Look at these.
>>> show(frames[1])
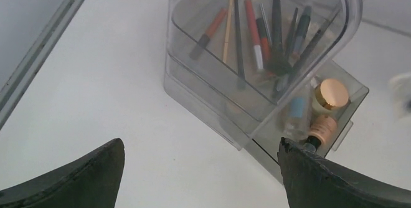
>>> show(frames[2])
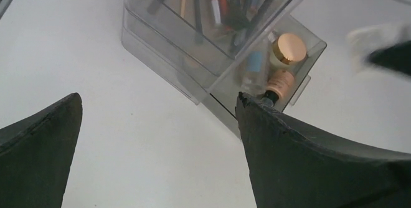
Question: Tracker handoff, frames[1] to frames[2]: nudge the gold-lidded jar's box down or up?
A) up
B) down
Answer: A

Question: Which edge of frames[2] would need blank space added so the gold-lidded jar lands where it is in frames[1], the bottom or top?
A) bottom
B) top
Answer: B

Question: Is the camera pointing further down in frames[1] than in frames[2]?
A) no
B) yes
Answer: A

